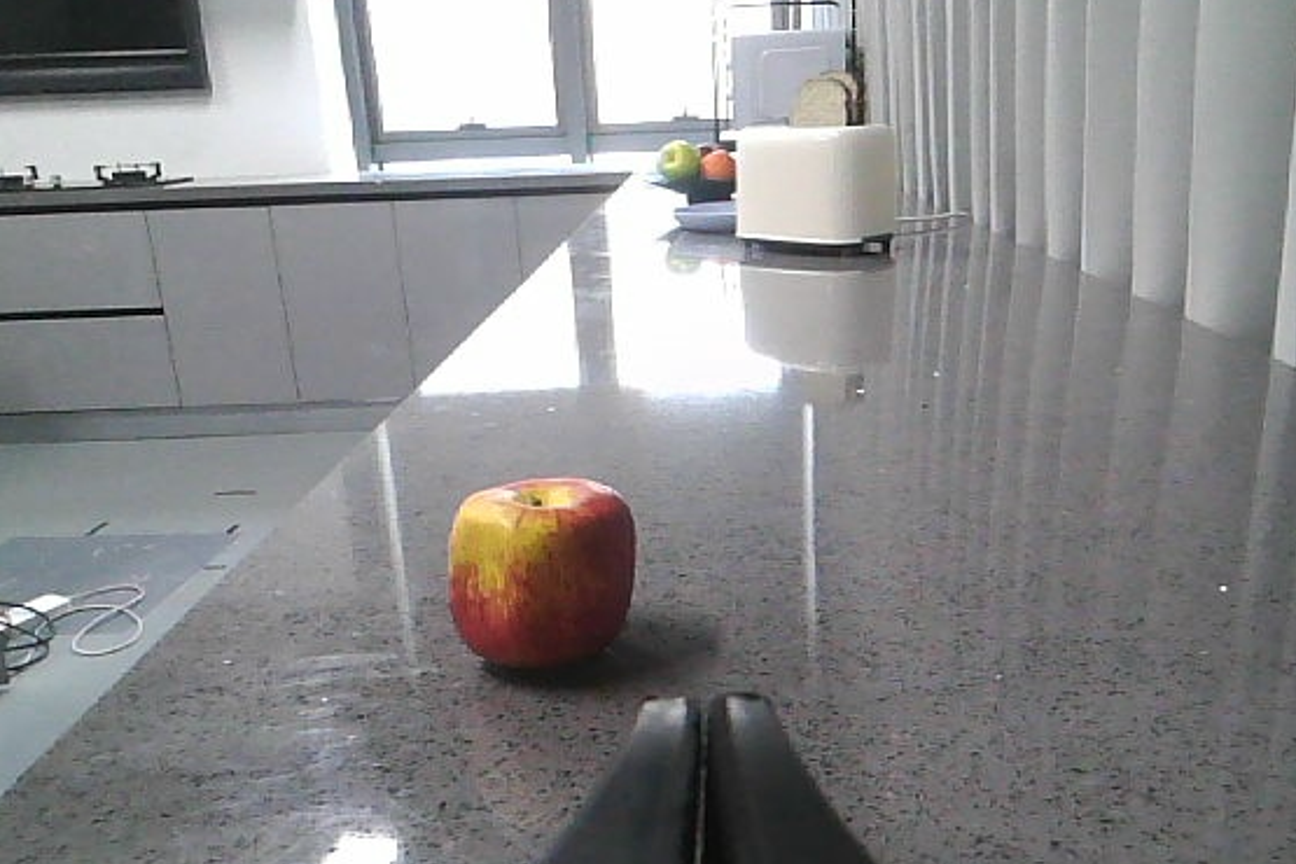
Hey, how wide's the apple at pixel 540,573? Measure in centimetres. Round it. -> 7
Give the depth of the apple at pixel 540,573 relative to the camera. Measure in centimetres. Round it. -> 42
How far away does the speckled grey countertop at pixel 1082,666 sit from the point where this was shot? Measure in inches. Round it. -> 17
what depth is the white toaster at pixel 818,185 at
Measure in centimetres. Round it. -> 164
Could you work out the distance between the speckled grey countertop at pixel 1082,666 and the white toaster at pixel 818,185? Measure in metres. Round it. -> 1.31
